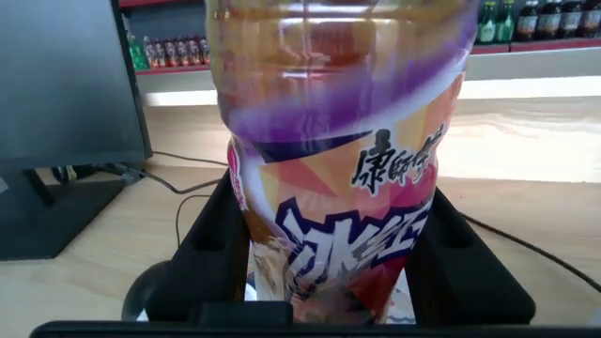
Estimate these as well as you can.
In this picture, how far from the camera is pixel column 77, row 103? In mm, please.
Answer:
399
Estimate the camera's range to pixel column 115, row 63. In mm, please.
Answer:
378
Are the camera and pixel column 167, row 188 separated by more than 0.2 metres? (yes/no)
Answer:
yes
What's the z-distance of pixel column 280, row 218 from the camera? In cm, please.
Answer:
7.7
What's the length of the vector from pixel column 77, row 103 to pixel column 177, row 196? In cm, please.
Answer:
20.1
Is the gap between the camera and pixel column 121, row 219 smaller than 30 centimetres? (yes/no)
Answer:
no
